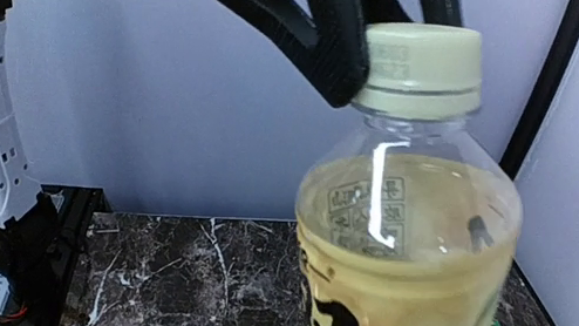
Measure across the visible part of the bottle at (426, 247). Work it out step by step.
Real size ≈ 5.3 cm
Endpoints: (300, 247), (515, 247)
Apparent size = 515 − 300 = 215 px
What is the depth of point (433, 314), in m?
0.087
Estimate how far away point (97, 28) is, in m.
0.433
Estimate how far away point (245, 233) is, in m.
0.589
